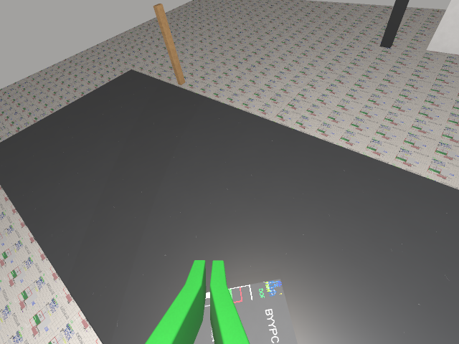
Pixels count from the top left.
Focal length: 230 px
[INFO] the book seen at column 256, row 314 left/right of gripper: Right.
[INFO] the spot at pixel column 424, row 302 horizontal side vs hand: Right.
[INFO] the spot at pixel column 278, row 300 from gripper fingertips: 12.0 inches.
[INFO] jaw tip to the spot at pixel column 409, row 340 distance: 15.5 inches.
[INFO] Wrist-cam up/down from the tool axis toward the book seen at column 256, row 314: Down.
